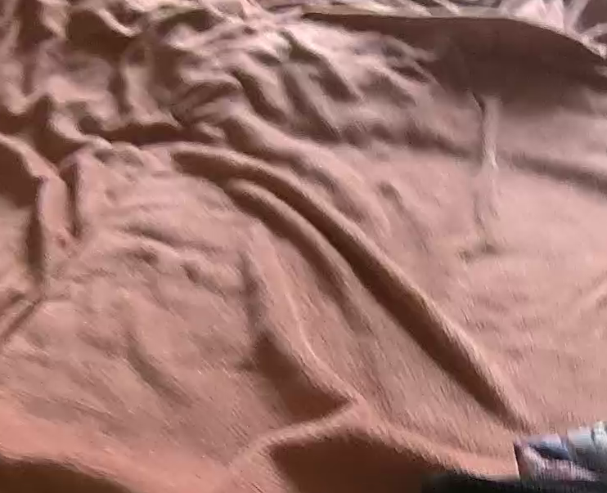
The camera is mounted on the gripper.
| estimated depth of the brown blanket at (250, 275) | 0.22 m |
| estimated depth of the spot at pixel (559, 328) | 0.19 m |
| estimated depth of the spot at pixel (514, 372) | 0.18 m |
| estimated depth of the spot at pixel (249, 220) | 0.26 m |
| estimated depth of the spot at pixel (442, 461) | 0.14 m |
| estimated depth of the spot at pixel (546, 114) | 0.33 m |
